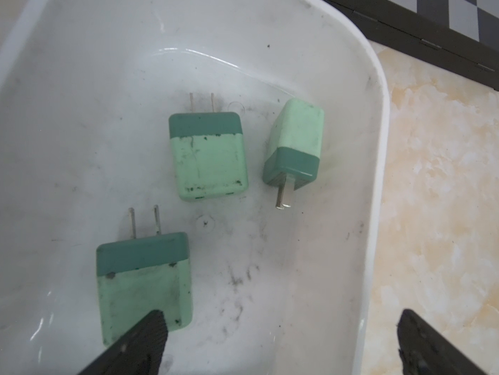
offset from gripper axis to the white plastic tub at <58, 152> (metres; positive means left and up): [0.109, 0.052]
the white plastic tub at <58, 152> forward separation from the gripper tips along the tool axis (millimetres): 48
